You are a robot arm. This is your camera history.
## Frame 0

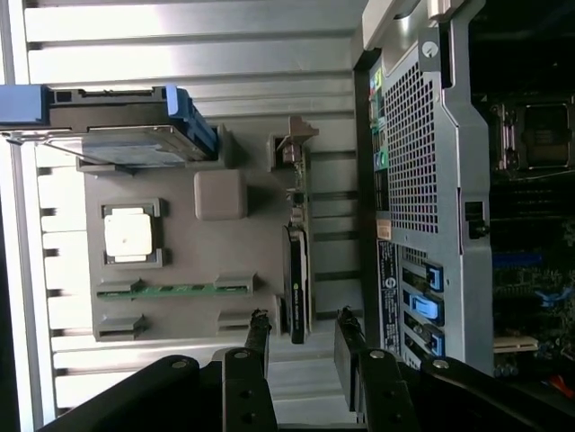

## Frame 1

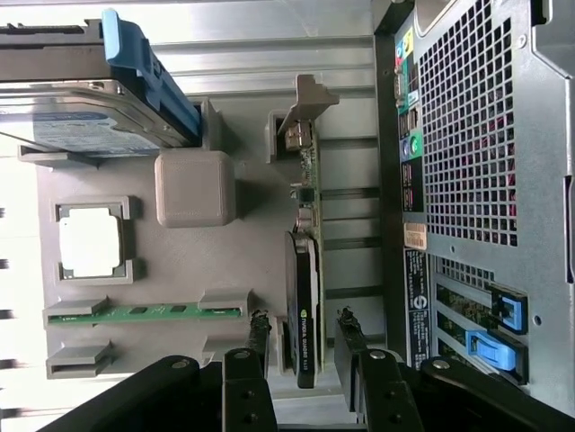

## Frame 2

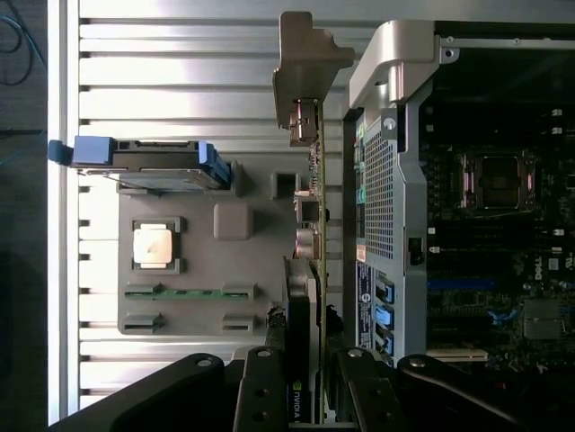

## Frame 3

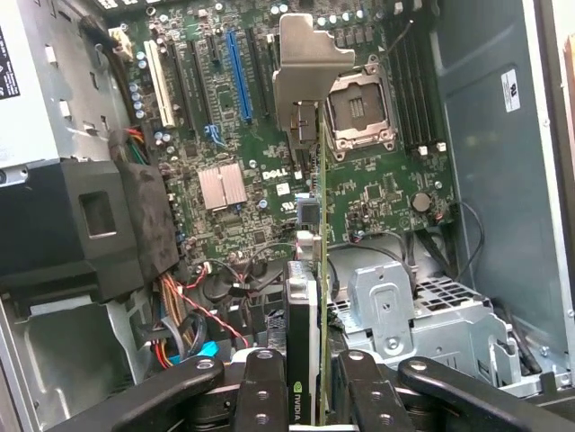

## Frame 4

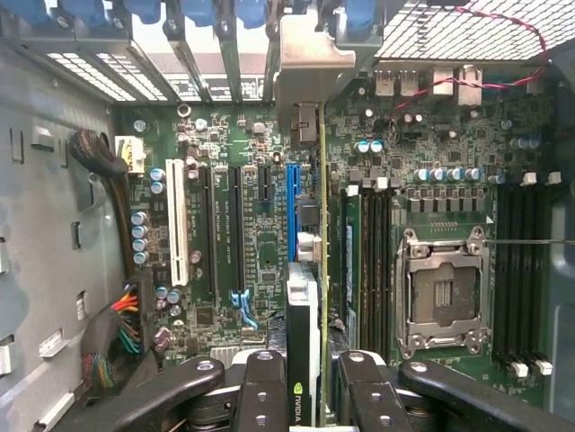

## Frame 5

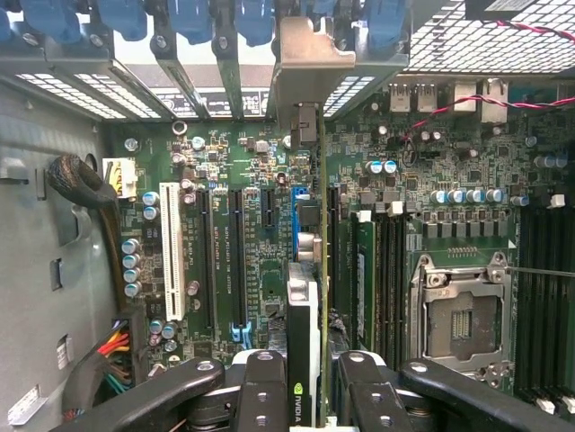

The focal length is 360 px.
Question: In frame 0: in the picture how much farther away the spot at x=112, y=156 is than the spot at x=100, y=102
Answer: 3.0 in

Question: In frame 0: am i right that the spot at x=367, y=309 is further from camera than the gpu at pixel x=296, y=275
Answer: yes

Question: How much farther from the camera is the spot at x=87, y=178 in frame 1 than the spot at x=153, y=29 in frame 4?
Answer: 5.1 in

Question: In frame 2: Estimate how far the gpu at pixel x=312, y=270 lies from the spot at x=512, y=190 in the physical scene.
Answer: 14.3 in

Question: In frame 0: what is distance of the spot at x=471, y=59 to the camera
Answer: 13.0 in

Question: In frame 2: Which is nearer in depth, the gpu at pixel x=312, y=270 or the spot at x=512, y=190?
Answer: the gpu at pixel x=312, y=270

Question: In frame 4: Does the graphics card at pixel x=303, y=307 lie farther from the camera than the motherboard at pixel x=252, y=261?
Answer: no

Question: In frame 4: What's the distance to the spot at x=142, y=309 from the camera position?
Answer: 9.1 in

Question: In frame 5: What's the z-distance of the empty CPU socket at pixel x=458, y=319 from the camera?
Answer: 9.9 in

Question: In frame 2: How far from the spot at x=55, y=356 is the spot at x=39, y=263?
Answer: 43.0 in

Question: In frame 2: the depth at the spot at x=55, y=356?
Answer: 16.4 in

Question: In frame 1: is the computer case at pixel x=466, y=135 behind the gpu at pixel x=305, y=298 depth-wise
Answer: no

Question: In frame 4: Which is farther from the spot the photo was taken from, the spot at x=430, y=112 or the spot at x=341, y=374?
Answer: the spot at x=430, y=112

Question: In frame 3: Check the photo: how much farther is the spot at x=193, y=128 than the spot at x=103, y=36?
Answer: 2.1 in

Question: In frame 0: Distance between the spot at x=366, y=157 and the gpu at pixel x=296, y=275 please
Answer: 5.4 in

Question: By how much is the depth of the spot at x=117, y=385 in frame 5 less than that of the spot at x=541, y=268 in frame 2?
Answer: 8.3 in

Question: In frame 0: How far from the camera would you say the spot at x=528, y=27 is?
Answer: 12.5 in

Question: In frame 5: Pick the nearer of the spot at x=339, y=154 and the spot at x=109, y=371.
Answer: the spot at x=109, y=371

